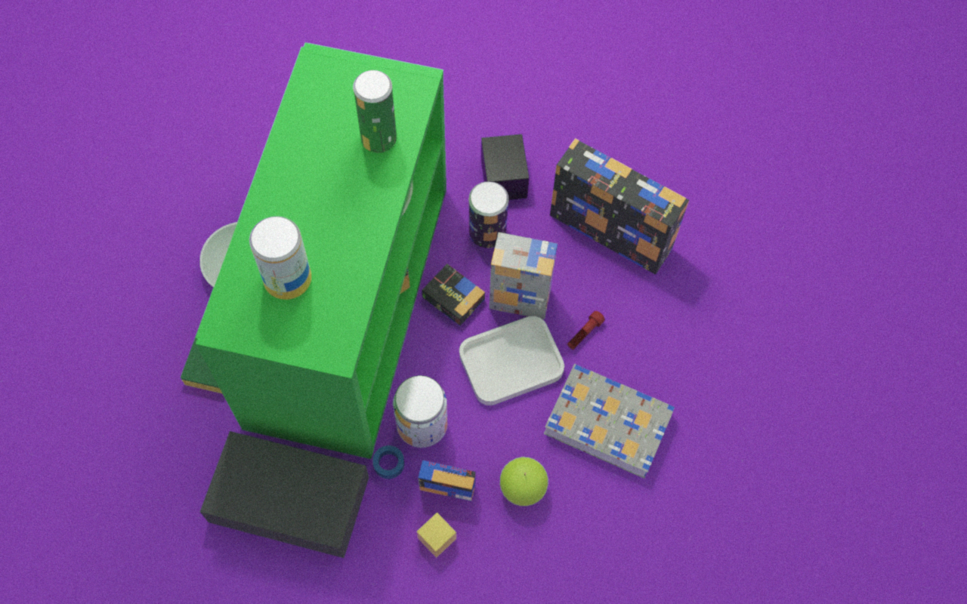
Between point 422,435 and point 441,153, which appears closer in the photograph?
point 422,435

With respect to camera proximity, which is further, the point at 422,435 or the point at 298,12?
the point at 298,12

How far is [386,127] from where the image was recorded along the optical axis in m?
1.64

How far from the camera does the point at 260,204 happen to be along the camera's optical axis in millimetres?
1655

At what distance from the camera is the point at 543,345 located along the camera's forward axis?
6.402 feet

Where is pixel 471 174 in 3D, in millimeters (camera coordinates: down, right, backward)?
(-229, -22, -2094)

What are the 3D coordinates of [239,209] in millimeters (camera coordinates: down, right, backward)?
(-163, -430, -2057)

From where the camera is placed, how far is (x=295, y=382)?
63.46 inches

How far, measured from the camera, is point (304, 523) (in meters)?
1.75

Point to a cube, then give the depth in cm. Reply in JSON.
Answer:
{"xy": [437, 534], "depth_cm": 177.3}

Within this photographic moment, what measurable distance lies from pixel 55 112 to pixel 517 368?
3.217ft

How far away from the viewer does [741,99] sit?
7.125ft

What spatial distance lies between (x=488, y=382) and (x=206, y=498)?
19.07 inches

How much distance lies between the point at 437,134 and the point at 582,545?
2.280 feet

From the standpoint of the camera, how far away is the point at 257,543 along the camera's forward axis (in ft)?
5.93

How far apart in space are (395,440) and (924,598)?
85.5 cm

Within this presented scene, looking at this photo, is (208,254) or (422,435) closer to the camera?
(422,435)

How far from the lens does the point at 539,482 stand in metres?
1.79
